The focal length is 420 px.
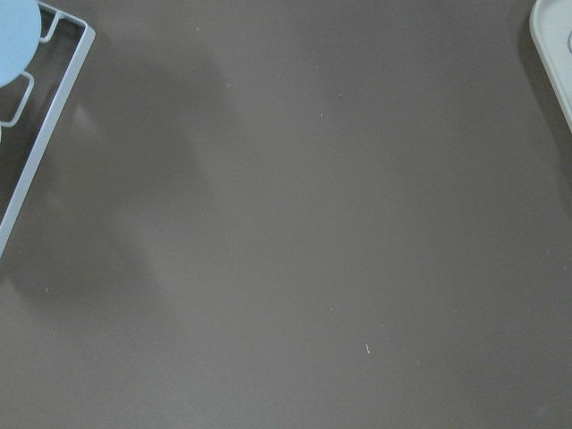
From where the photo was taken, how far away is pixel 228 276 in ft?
1.093

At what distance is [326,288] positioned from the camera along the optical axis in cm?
33.3

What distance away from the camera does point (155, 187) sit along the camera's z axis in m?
0.333

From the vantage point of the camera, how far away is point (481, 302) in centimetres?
33.3

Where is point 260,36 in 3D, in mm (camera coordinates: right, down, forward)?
(-21, -145, 332)

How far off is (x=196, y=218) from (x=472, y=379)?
257 millimetres

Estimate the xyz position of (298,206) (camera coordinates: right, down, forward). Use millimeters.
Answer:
(9, -8, 333)

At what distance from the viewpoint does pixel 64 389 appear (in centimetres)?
33.3

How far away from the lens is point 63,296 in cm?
33.3

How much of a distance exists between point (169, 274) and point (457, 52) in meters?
0.291

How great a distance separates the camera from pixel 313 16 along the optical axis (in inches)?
13.09

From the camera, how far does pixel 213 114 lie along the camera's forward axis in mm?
333

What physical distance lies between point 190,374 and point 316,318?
0.110 meters

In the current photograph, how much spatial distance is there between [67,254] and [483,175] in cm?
34.0

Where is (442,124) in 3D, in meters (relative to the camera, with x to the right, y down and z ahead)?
(0.125, -0.074, 0.332)

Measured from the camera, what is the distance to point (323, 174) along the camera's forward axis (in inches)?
13.10

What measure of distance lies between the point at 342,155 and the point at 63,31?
24.4cm

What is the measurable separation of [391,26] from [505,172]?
14.8 centimetres
